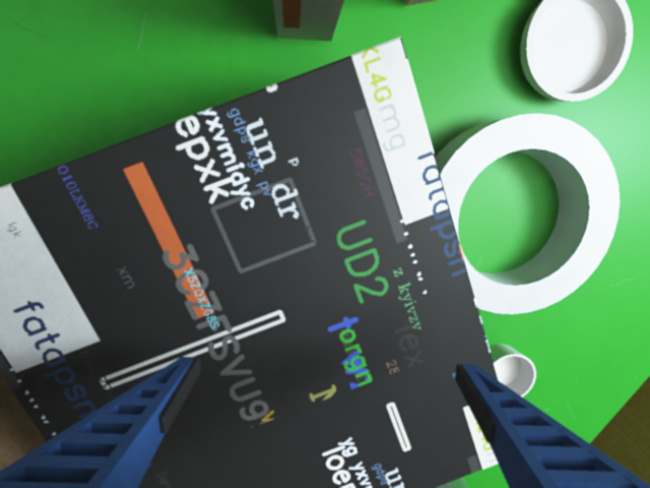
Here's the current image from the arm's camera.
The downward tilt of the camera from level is 77°.
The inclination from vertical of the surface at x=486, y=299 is 90°.
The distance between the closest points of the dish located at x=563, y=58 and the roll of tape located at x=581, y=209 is 1.2 cm.
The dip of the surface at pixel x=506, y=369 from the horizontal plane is 0°.
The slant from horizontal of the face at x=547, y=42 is 0°.
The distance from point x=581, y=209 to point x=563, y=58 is 8.5 cm.
